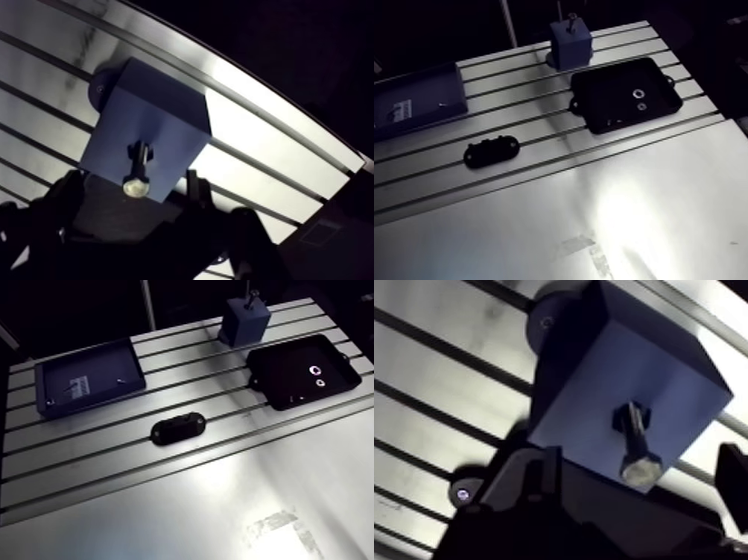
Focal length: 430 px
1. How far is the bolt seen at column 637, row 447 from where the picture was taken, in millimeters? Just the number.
181
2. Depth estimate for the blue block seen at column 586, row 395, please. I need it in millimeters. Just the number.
196
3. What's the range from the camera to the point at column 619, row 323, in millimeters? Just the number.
177
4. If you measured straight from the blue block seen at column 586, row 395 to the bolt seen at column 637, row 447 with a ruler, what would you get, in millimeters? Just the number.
34
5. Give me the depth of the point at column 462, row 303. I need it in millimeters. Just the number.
242
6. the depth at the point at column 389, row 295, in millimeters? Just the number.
237
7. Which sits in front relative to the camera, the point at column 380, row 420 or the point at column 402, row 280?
point at column 402, row 280
